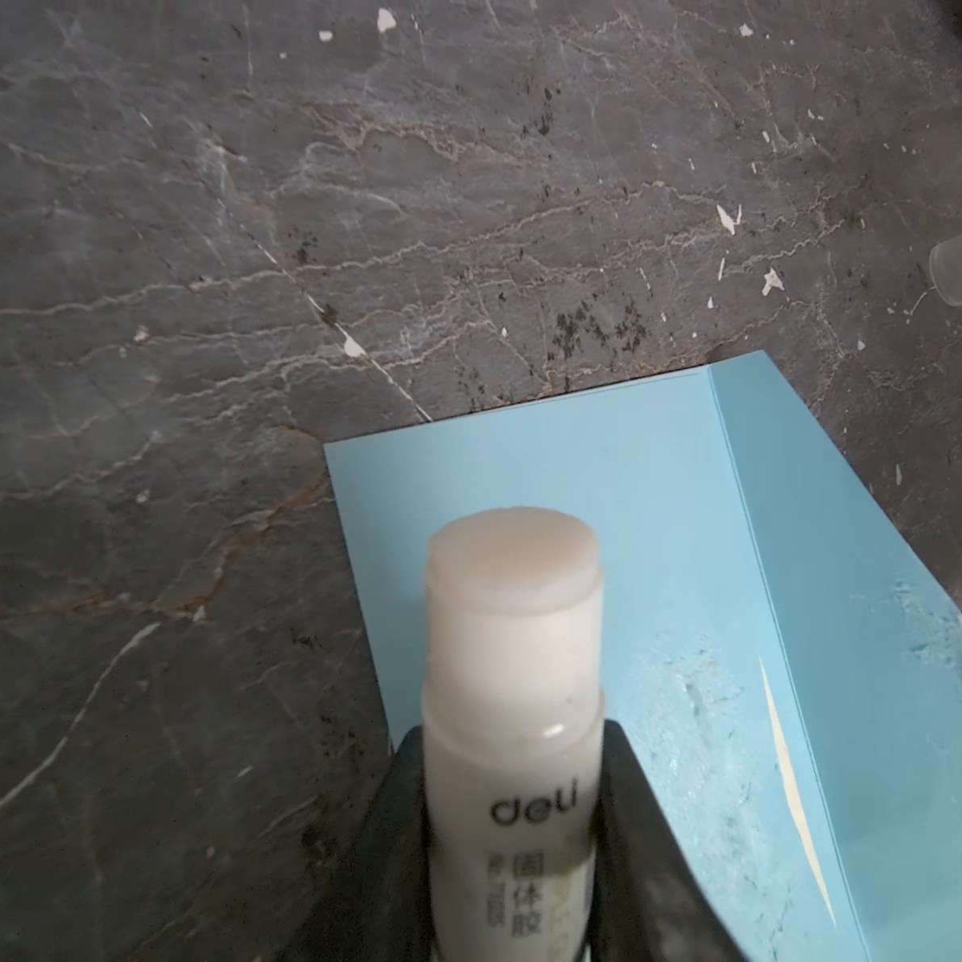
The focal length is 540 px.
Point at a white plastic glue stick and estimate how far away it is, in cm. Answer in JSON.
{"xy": [512, 666], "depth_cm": 6.1}
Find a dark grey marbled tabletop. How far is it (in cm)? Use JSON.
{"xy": [79, 333], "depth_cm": 9.4}
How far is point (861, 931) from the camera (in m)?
0.146
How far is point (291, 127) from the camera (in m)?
0.116
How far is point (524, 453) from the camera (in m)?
0.127
